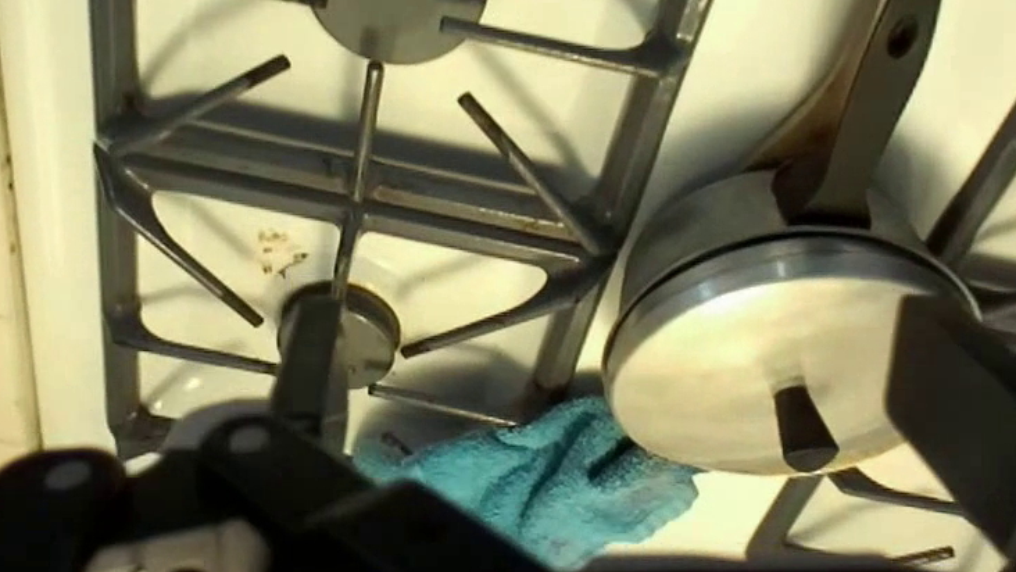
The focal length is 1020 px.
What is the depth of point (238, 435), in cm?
11.4
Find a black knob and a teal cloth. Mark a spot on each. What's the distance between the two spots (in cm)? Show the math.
Black knob: pixel (805, 438), depth ≈ 40.9 cm
Teal cloth: pixel (553, 479), depth ≈ 53.8 cm
Gap across the image ≈ 10.0 cm
Depth gap = 53.8 - 40.9 = 12.9 cm
Distance = √(gap across the image² + depth gap²) = √(10.0² + 12.9²) = 16.3 cm
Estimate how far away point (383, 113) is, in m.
0.499
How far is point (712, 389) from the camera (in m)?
0.432
